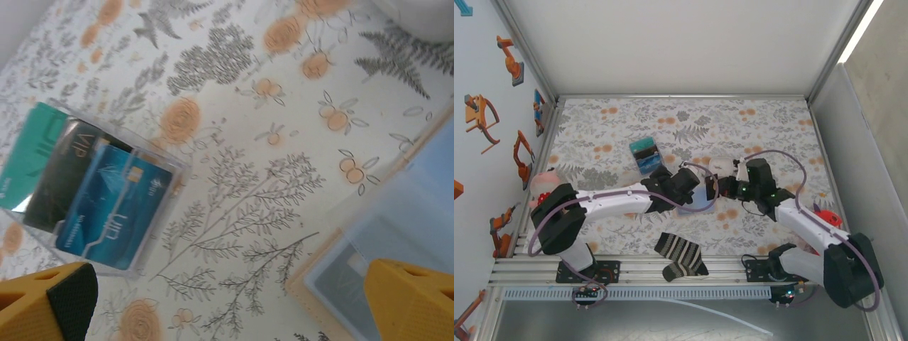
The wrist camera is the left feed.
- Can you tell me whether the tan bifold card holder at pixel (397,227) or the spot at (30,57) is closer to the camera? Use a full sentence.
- The tan bifold card holder at pixel (397,227) and the spot at (30,57) differ in depth, and the closer of them is the tan bifold card holder at pixel (397,227).
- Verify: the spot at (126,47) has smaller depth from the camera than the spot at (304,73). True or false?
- False
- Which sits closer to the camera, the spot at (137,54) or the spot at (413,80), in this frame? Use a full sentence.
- Between the spot at (413,80) and the spot at (137,54), the nearer to the camera turns out to be the spot at (413,80).
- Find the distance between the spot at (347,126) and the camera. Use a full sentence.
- Measured from the camera, the spot at (347,126) is 17.5 cm away.
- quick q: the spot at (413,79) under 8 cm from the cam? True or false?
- False
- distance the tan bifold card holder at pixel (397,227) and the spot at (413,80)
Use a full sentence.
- From the tan bifold card holder at pixel (397,227) to the spot at (413,80) it is 8.6 cm.
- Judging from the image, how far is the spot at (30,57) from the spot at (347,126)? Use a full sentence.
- Measured in 3D, the distance from the spot at (30,57) to the spot at (347,126) is 44.4 cm.
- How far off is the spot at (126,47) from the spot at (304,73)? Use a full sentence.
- The estimated distance from the spot at (126,47) to the spot at (304,73) is 20.1 cm.
